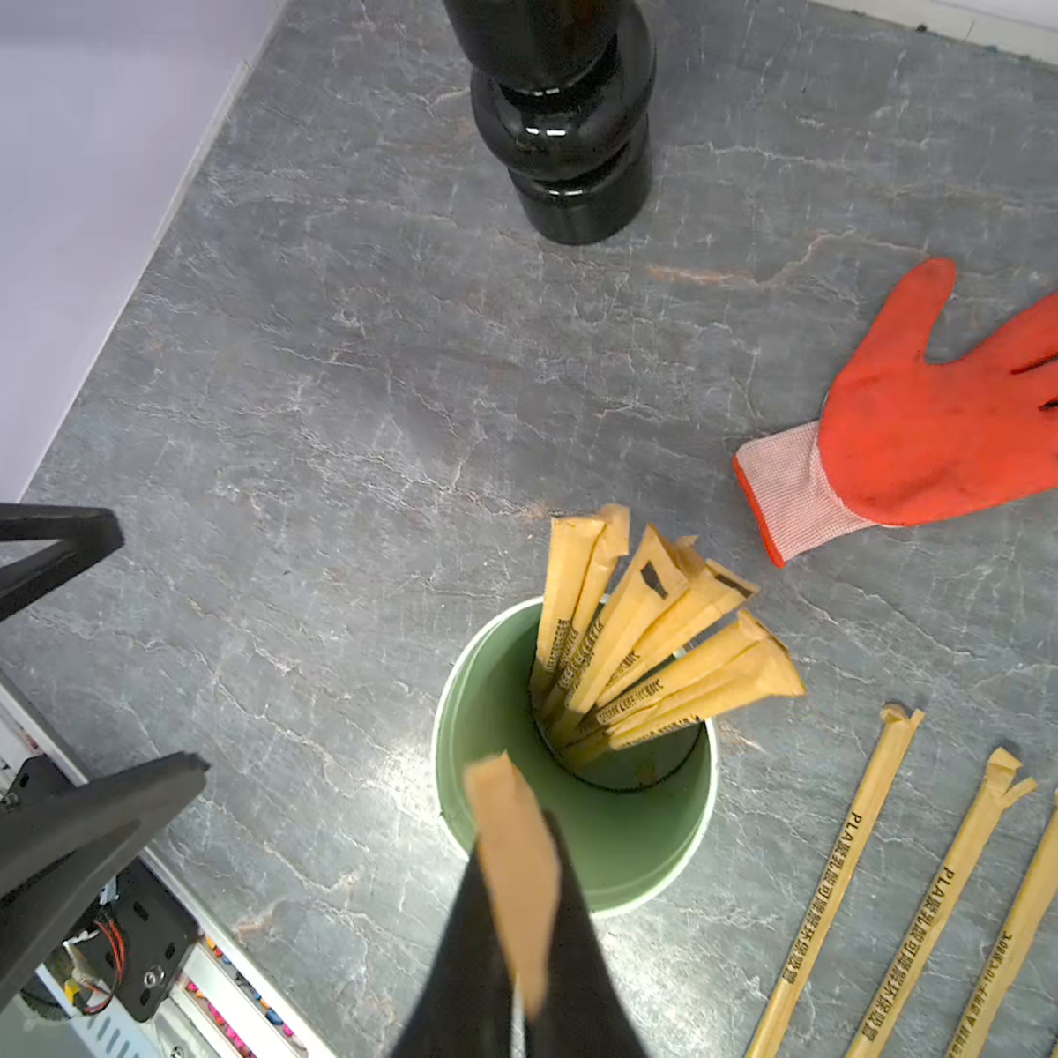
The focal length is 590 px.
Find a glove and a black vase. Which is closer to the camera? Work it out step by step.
Glove: at (933, 443), depth ≈ 32.0 cm
Black vase: at (562, 56), depth ≈ 27.2 cm
Comparison: 27.2 < 32.0
Closer: black vase
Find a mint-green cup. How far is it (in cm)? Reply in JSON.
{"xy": [486, 703], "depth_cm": 26.2}
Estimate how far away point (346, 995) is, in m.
0.380
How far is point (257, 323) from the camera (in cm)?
47.4
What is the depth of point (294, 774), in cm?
41.0
